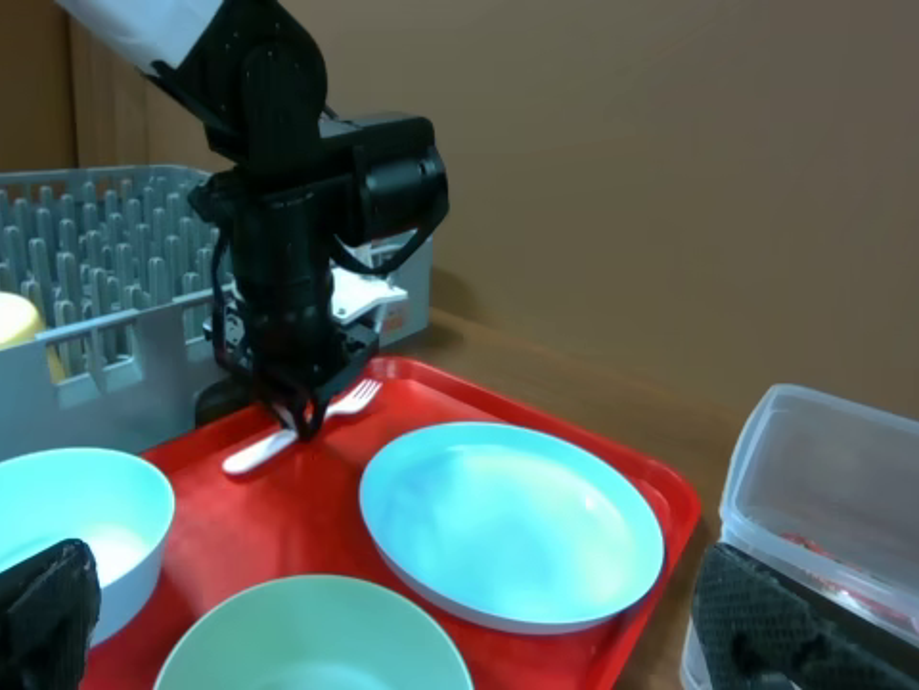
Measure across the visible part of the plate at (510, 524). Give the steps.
Physical size ~ 18.0 cm
Opposite edges: (362, 479), (658, 577)
Size in the image = sqrt((658 - 362)**2 + (577 - 479)**2) = 312 px
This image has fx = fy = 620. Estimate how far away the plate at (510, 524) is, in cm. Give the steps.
Depth = focal length * physical size / size in the image = 620 * 18.0 / 312 = 35.8 cm
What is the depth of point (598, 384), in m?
0.600
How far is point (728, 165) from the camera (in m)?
0.526
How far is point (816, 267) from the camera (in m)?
0.508
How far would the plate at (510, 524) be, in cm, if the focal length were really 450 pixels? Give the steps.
Depth = focal length * physical size / size in the image = 450 * 18.0 / 312 = 26.0 cm
